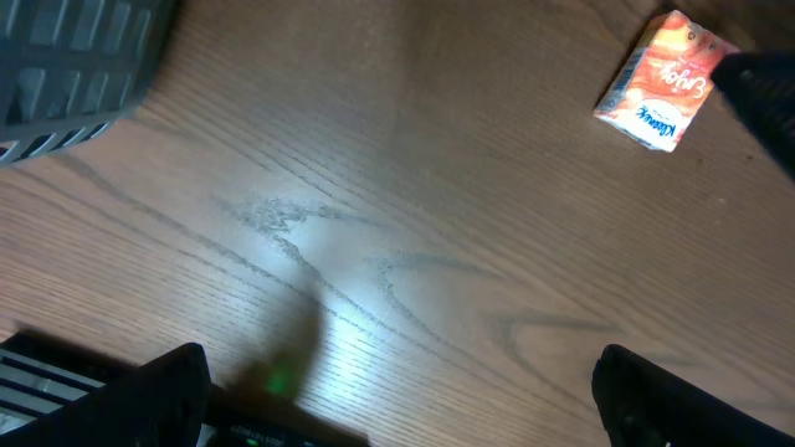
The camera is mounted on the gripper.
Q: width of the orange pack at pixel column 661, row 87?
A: It's about 5.4 cm across.
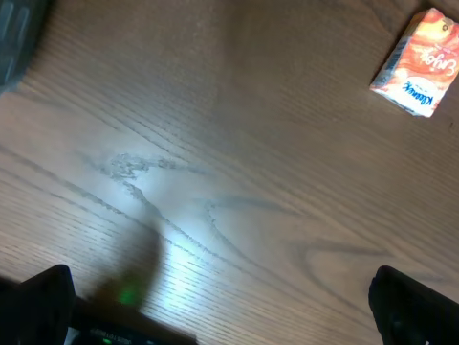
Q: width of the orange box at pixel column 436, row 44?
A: It's about 5.4 cm across.
